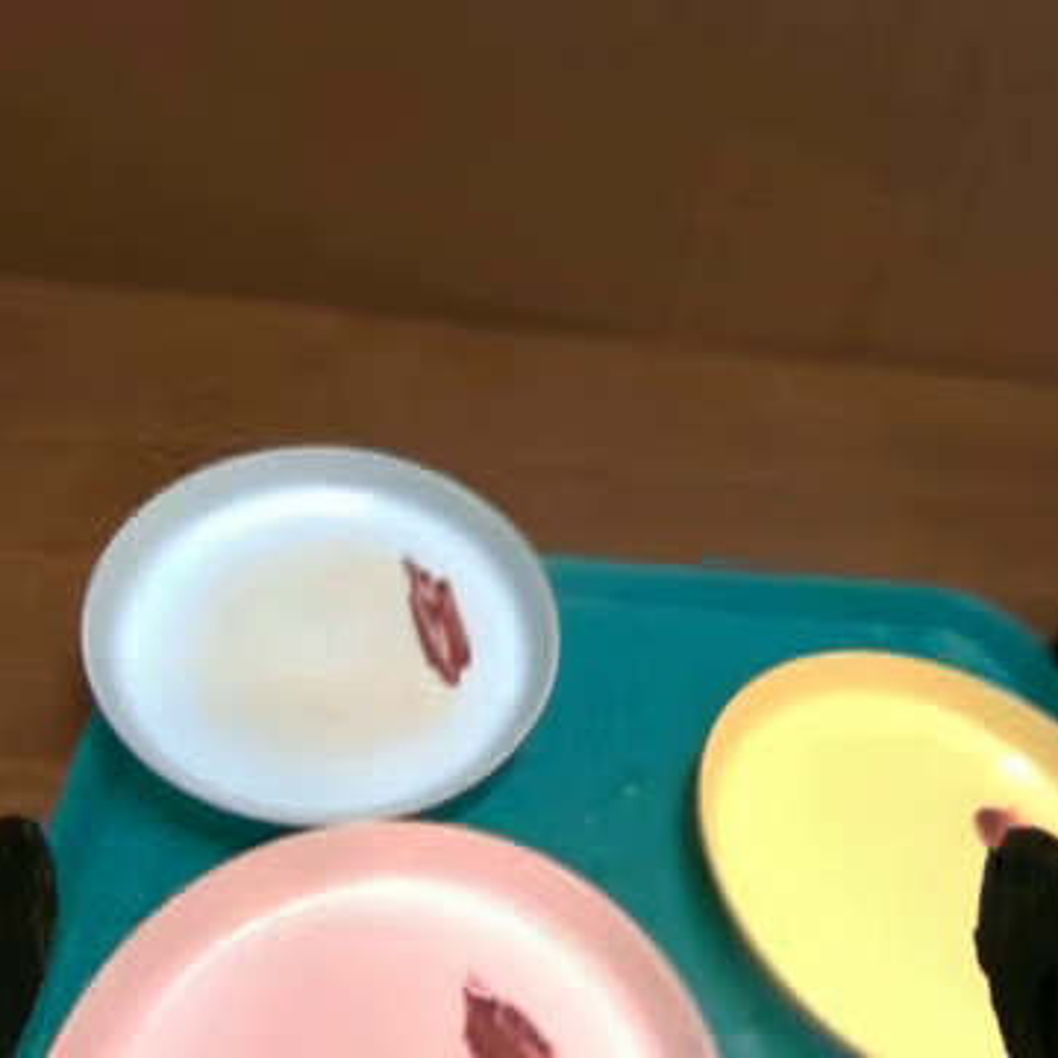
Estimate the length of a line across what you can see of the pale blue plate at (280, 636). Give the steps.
True span ~ 18.1 cm
Edge pixels: (83, 636), (556, 636)
Span in pixels = 556 - 83 = 473 px
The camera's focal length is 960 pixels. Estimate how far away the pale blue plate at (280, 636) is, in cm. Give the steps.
Distance from the camera = focal length * true span / span in pixels = 960 * 18.1 / 473 = 36.7 cm
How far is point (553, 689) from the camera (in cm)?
40.2
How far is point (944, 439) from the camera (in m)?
0.609
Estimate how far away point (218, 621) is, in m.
0.389
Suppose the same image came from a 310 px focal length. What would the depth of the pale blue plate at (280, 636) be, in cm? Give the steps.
Distance from the camera = focal length * true span / span in pixels = 310 * 18.1 / 473 = 11.9 cm
